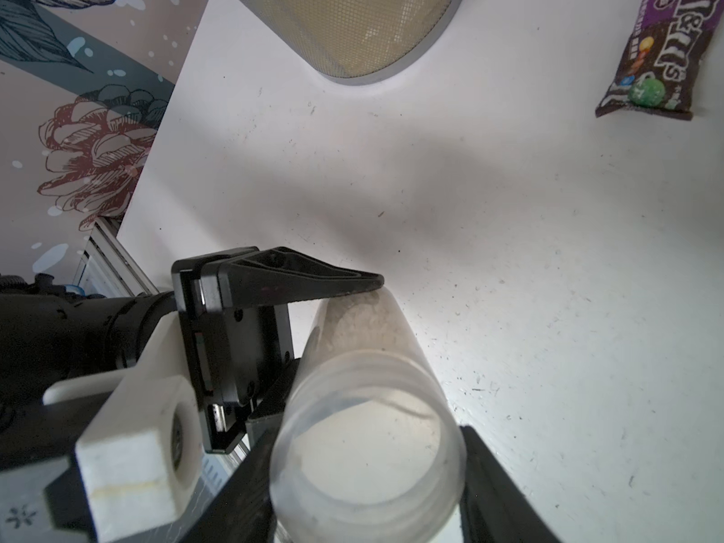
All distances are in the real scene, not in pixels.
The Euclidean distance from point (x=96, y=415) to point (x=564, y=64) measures 37.1 cm.
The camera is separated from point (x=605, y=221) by 24.4 cm.
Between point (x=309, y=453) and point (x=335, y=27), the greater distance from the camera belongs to point (x=335, y=27).
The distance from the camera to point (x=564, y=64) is 26.1 cm.
